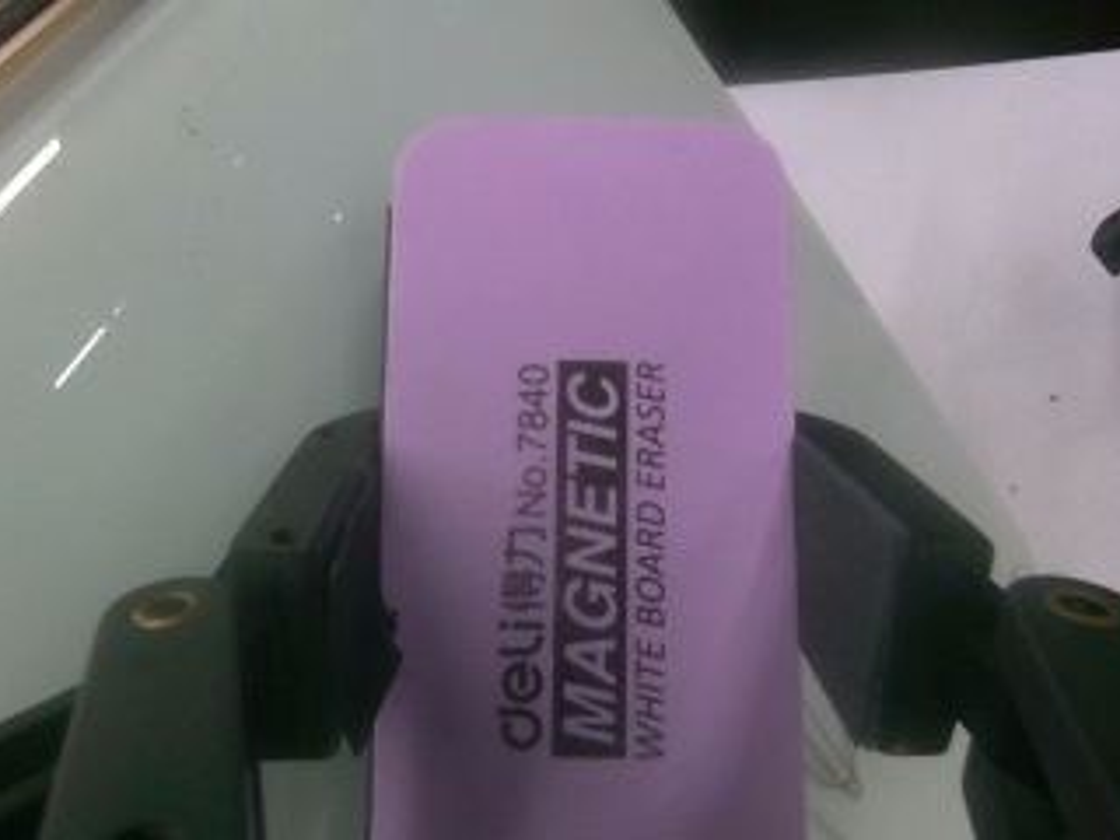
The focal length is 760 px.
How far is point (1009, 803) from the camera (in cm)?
6.1
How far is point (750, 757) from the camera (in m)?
0.079
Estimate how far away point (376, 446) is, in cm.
8.8
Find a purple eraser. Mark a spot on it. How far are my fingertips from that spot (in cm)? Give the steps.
Where the fingertips would meet: pixel (569, 470), depth ≈ 11.4 cm
Purple eraser: pixel (589, 715), depth ≈ 7.6 cm
Forward = object depth - fingertip depth = 7.6 - 11.4 = -3.8 cm
Right of the fingertips ≈ -0.1 cm
Down from the fingertips ≈ 2.2 cm
Distance = √(forward² + right² + down²) = √((-3.8)² + (-0.1)² + 2.2²) = 4.4 cm
